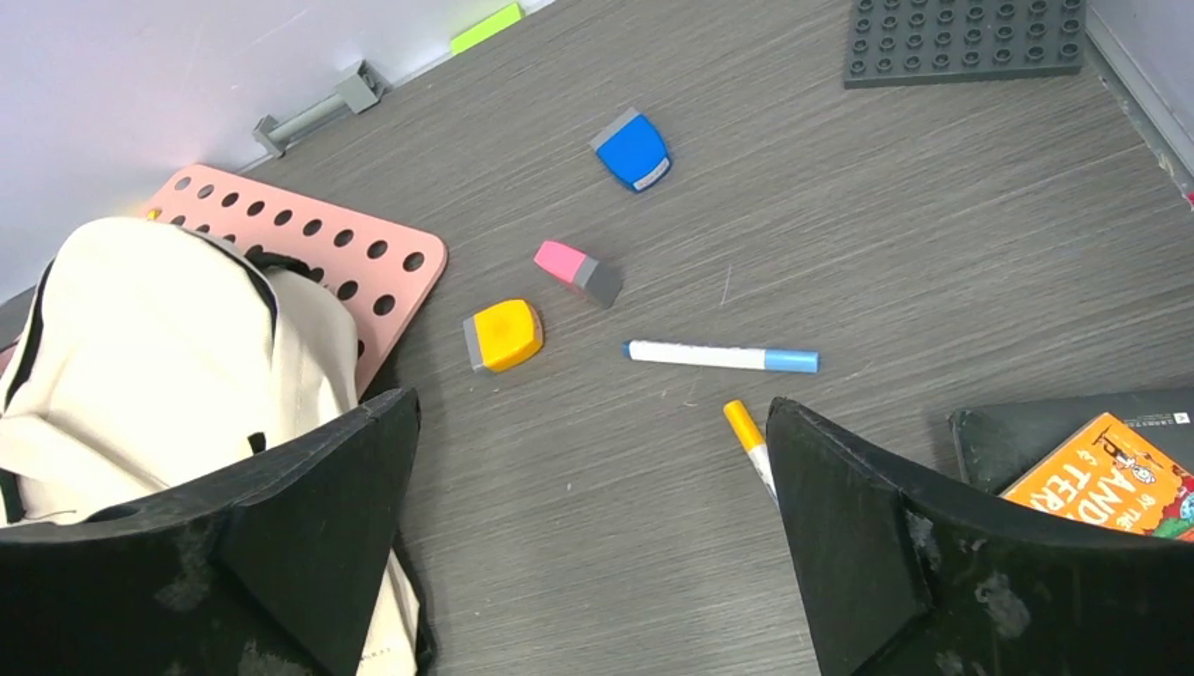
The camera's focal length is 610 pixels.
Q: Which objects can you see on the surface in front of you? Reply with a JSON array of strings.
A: ["cream bag", "pink board with holes", "dark studded baseplate", "blue and grey block", "pink and grey block", "yellow and grey block", "white marker with a blue cap", "white marker with a yellow end", "orange book", "dark flat item under the book"]
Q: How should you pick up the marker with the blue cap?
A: Close your fingers gently across the middle of its barrel so it doesn't roll or slip.
Q: How wide do my fingers need to spread to hold the blue eraser at (631, 149)? Give it in mm. Tell me briefly.
A: Approximately 55 millimetres.
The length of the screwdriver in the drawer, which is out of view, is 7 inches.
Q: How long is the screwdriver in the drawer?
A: 7 inches
Q: Report the depth value at the dark studded baseplate at (963, 34). Give it in mm. Answer in a sentence.
A: I'd estimate 379 millimetres.
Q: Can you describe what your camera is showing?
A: Two black gripper fingers reach over a grey wood-patterned surface with small colourful blocks, two markers, a cream bag on a pink perforated board, a studded baseplate and an orange book.
